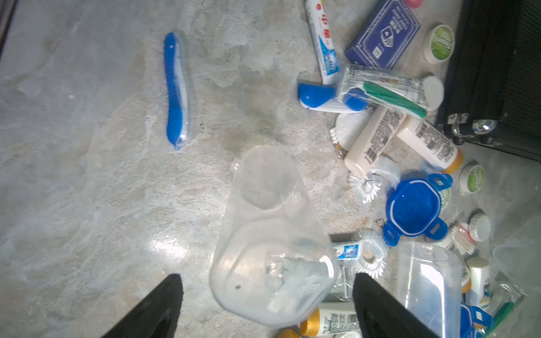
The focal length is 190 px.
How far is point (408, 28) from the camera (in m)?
0.244
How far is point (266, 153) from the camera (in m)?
0.242
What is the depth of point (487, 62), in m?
0.245
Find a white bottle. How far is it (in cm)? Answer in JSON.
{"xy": [387, 117], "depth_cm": 24.7}
